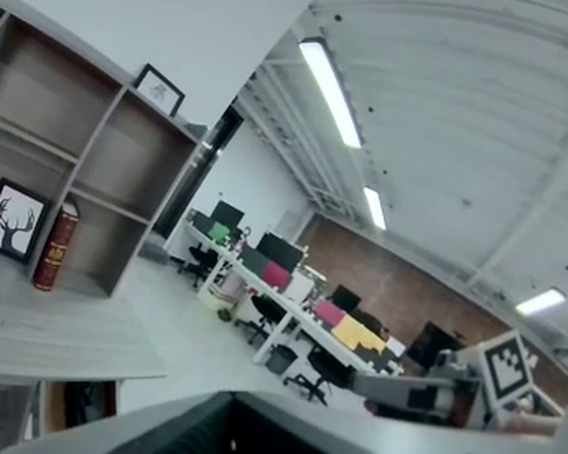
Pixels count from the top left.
Input: Is the camera more than 12 inches away from pixel 96,227? True or false?
Output: true
Input: Is the camera more than 160 inches away from pixel 315,201? True or false?
Output: true
Input: Is the camera more than 65 inches away from pixel 178,264? True or false?
Output: true
Input: Is the camera more than 8.2 inches away from pixel 12,285? True or false?
Output: true
